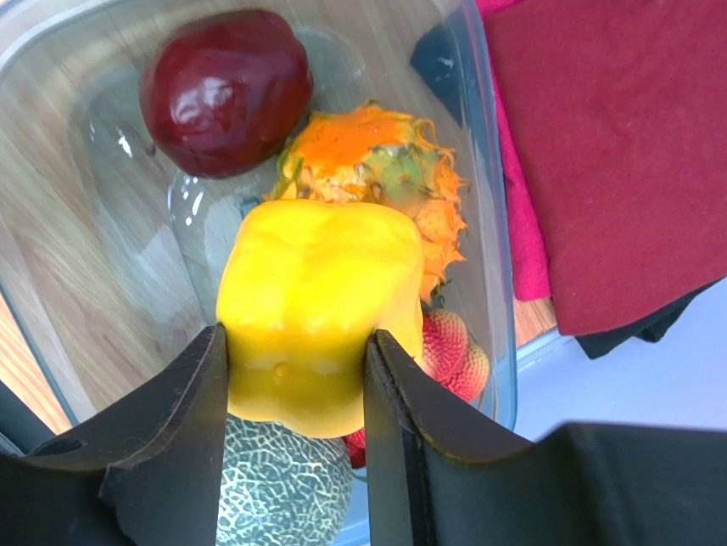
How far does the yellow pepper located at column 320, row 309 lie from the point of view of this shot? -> approximately 5.4 in
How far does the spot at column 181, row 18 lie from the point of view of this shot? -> approximately 11.4 in
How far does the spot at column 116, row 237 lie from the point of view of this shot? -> approximately 12.6 in
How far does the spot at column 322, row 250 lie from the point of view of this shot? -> approximately 6.1 in
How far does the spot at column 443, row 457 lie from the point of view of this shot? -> approximately 2.6 in
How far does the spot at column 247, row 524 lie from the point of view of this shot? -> approximately 10.6 in
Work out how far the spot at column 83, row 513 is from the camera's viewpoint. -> approximately 1.9 in
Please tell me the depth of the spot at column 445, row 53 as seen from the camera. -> approximately 12.9 in
